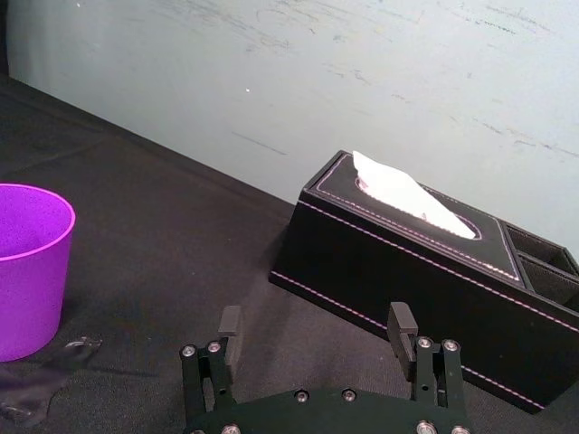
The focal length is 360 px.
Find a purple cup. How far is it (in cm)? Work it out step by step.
Position in the image: (37, 219)
Edge pixels: (37, 188), (37, 349)
Apparent size = 349 − 188 = 161 px
Physical size ≈ 9.1 cm
Distance from the camera = focal length × physical size / apparent size = 360 × 9.1 / 161 = 20.3 cm
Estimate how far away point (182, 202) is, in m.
0.37
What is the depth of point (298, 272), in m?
0.30
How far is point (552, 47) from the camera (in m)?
0.49
